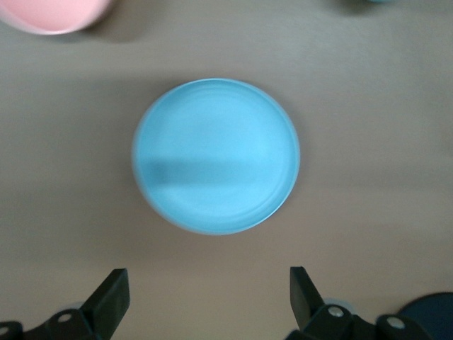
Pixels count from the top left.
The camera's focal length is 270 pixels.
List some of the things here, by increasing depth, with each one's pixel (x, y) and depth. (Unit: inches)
blue plate: [214, 156]; 14.0 in
dark blue round object: [434, 313]; 15.8 in

